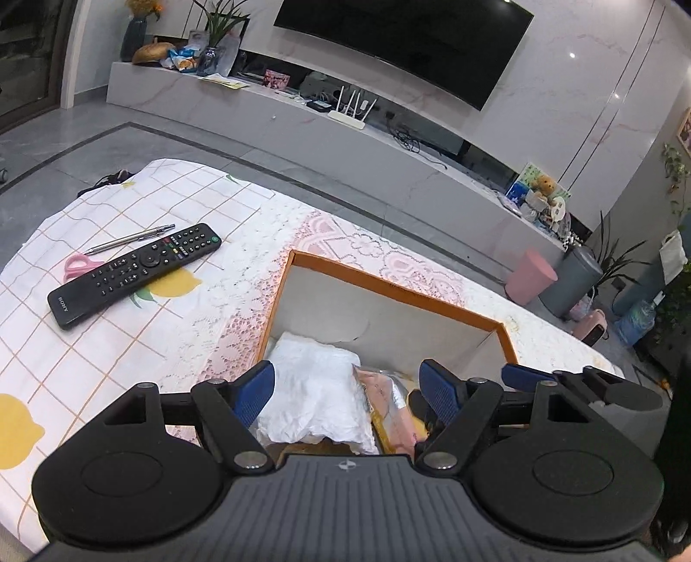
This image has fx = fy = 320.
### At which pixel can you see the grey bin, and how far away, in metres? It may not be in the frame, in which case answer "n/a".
(570, 281), 1.51 metres

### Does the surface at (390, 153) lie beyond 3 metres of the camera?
no

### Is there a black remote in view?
yes

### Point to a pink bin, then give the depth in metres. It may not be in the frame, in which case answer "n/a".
(529, 281), 1.40 metres

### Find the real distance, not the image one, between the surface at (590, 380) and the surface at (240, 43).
That's roughly 2.10 metres.

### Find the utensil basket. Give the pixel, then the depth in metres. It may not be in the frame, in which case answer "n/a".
n/a

